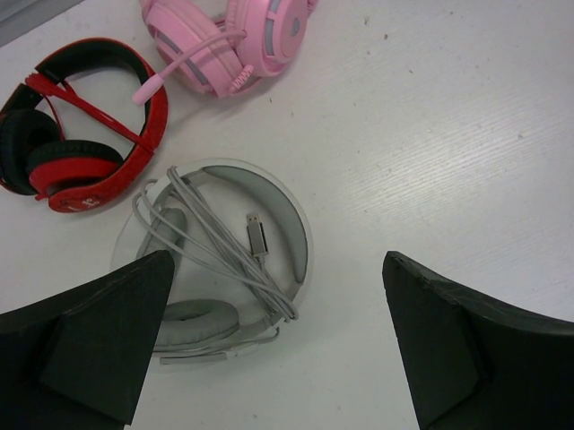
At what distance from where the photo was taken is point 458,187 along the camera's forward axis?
0.36 meters

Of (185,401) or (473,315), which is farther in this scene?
(185,401)

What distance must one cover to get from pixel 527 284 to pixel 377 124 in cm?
22.2

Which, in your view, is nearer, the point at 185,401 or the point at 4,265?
the point at 185,401

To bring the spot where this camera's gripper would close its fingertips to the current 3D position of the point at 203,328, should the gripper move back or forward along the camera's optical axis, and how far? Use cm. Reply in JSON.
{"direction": "forward", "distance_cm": 15.7}

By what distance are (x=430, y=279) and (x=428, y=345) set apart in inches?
0.76

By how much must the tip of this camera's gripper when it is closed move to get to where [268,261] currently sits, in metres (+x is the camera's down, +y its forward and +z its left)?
(0.029, 0.231, 0.017)

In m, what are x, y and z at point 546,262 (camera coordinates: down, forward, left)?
(0.043, 0.347, -0.257)

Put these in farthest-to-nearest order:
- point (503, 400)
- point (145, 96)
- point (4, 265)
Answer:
point (4, 265), point (145, 96), point (503, 400)

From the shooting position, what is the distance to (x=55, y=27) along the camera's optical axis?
41.7cm

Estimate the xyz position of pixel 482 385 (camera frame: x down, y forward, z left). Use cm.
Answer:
(3.5, 7.4, -4.1)

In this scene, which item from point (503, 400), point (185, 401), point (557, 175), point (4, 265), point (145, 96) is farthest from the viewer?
point (4, 265)

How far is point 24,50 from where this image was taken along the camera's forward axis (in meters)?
0.42

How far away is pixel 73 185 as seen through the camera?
0.34 meters

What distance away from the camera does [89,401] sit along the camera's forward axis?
0.09 metres

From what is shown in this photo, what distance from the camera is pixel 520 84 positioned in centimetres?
35.1

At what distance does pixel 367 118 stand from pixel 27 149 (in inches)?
13.65

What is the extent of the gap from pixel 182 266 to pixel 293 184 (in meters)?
0.16

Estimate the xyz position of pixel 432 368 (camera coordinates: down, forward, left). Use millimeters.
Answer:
(42, 99, -41)

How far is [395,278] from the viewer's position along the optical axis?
0.430 ft

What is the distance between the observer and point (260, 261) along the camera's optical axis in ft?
1.23

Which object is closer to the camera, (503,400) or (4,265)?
(503,400)

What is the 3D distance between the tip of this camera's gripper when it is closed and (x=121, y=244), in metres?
0.22

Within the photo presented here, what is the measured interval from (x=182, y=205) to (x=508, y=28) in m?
0.38

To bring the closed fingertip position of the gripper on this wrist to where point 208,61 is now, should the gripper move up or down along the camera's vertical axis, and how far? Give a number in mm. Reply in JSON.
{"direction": "up", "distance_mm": 154}

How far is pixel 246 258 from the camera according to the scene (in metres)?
0.37

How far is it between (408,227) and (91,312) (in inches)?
12.82
